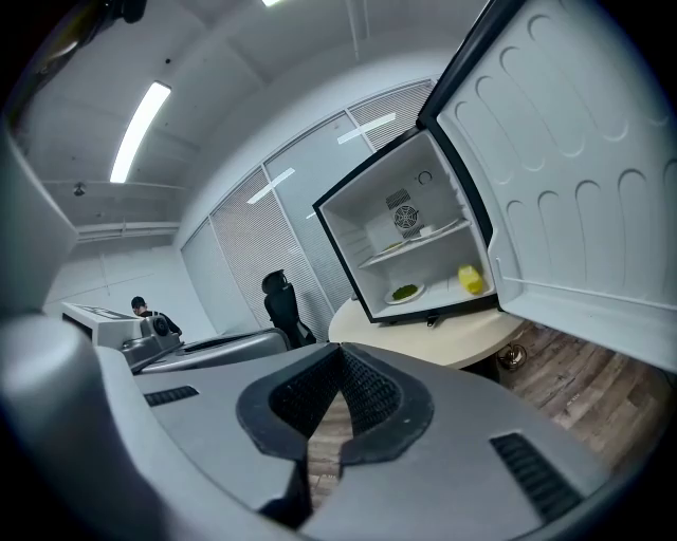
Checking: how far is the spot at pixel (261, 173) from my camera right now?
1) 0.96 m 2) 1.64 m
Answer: 2)
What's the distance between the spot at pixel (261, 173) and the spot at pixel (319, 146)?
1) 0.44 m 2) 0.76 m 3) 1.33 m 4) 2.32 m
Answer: 2)
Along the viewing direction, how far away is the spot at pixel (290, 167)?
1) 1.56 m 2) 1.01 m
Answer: 1)
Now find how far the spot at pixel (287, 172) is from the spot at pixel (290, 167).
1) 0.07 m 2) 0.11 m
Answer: 1)
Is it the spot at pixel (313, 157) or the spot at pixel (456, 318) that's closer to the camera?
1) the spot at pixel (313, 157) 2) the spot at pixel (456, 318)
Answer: 2)
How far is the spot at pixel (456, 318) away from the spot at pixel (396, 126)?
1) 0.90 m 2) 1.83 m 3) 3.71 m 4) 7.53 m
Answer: 2)
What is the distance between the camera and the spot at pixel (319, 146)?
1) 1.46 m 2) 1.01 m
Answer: 1)
